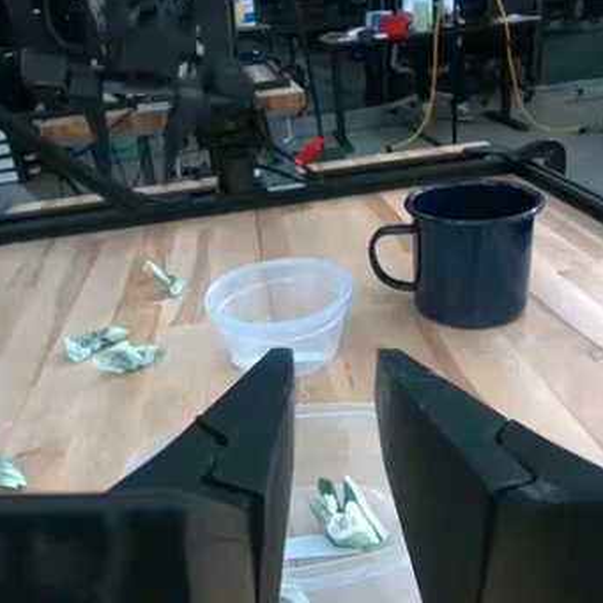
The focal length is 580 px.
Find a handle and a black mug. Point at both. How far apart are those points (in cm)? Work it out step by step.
Handle: at (395, 230), depth ≈ 45.5 cm
Black mug: at (458, 303), depth ≈ 43.2 cm
Offset across the image ≈ 7.1 cm
Depth offset = 45.5 - 43.2 = 2.3 cm
Total distance = √(offset across the image² + depth offset²) = √(7.1² + 2.3²) = 7.5 cm
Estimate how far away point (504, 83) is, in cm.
386.5
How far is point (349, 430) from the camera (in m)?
0.350
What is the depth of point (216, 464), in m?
0.064
